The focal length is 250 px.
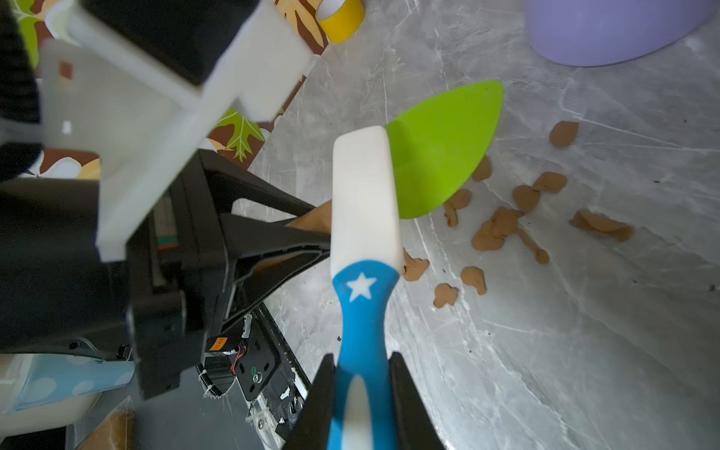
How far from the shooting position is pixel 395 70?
1.382 feet

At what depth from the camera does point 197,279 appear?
9.1cm

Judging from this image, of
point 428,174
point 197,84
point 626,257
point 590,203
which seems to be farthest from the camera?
point 590,203

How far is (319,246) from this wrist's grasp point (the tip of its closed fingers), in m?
0.07

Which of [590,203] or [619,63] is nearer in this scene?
[590,203]

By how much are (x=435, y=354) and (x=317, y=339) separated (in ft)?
0.51

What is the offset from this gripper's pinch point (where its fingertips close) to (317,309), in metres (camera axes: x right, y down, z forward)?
(-0.058, 0.060, 0.258)

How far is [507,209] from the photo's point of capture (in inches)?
10.45

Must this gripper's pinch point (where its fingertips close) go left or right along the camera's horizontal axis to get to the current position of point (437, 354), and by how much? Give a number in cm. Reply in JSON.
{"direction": "right", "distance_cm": 8.0}

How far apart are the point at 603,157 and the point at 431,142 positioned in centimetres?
19.9

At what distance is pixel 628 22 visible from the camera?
21.6 centimetres

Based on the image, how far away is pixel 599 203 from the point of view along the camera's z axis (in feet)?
0.76

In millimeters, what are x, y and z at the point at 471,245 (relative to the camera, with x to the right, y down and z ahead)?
(124, 22, 275)

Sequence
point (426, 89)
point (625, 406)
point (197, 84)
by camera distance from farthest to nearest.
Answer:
point (426, 89) > point (625, 406) > point (197, 84)

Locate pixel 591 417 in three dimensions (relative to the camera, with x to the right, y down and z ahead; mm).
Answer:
(178, 137, 192)

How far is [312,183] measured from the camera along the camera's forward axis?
439mm

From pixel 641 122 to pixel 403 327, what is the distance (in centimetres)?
29.2

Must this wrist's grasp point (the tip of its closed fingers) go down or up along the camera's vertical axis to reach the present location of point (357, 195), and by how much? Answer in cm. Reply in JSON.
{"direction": "up", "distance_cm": 6.4}

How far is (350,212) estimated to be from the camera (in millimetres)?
124

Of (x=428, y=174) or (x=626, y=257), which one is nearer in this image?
(x=428, y=174)

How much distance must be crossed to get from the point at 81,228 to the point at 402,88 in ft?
1.33

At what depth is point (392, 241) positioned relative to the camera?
0.367ft

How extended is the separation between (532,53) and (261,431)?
1.837 feet

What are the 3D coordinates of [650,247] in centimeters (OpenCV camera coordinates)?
(23.7, 1.7, 20.4)

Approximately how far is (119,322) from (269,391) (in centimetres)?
31.1

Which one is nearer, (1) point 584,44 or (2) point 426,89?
(1) point 584,44

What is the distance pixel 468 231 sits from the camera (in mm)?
281
